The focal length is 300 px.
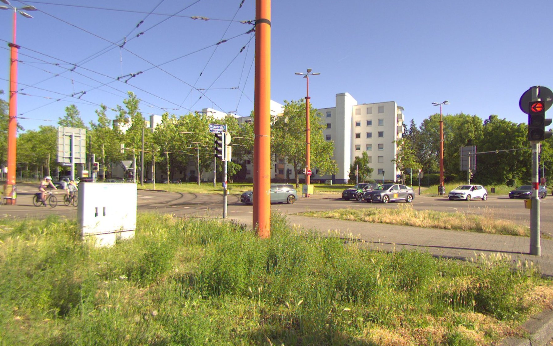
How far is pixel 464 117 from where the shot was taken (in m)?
75.4

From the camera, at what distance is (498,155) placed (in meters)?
56.1

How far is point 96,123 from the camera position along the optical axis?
50.6 metres

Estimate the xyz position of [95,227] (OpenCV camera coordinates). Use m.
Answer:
(-3.94, 1.13, 6.67)

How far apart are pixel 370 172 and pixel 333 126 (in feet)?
46.7

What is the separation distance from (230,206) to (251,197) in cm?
1063

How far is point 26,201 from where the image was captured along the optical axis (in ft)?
66.5

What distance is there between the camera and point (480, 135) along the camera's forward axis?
59.8m

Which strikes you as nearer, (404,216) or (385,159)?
(404,216)

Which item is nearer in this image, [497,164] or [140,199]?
[140,199]

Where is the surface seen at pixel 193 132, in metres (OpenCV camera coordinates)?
(-14.93, -6.90, 54.80)

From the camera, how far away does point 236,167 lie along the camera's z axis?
76467 mm

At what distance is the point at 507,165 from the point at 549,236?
64.0m

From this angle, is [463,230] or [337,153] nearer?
[463,230]

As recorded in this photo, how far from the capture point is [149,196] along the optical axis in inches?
1086

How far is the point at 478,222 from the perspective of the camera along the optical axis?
996 cm

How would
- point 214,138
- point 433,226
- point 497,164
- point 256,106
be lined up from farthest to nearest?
point 497,164 > point 214,138 > point 433,226 > point 256,106

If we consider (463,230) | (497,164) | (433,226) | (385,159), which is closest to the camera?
(463,230)

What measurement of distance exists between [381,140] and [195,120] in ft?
138

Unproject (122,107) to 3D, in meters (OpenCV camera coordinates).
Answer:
(-22.69, -9.28, 45.18)

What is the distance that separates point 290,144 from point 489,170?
38.6m

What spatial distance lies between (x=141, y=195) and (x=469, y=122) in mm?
76698

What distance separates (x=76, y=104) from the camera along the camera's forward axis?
56.3 meters
